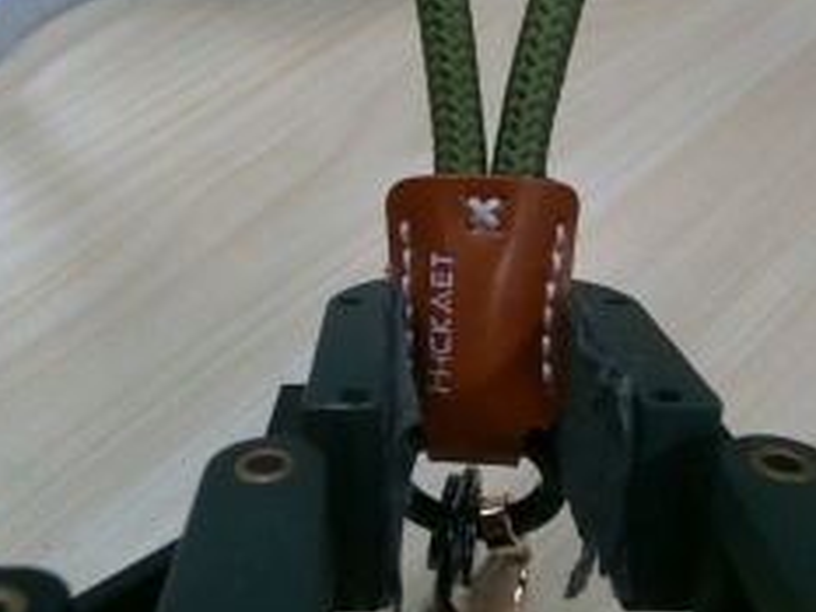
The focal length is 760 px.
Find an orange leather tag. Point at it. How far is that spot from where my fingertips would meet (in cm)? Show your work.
Where the fingertips would meet: at (481, 340), depth ≈ 11.4 cm
Orange leather tag: at (481, 229), depth ≈ 9.6 cm
Forward = object depth − fingertip depth = 9.6 − 11.4 = -1.8 cm
Right of the fingertips ≈ -0.1 cm
Down from the fingertips ≈ -1.5 cm
Total distance = √(forward² + right² + down²) = √((-1.8)² + (-0.1)² + (-1.5)²) = 2.3 cm
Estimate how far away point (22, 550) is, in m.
0.164
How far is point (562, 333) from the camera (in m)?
0.101
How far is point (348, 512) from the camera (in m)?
0.078
